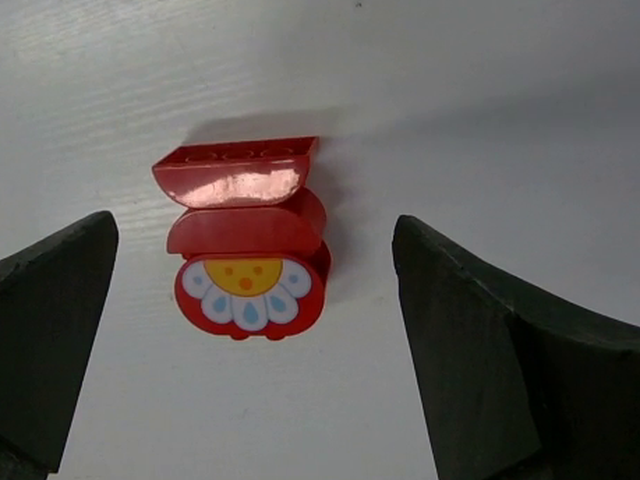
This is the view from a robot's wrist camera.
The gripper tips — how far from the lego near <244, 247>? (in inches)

2.8 in

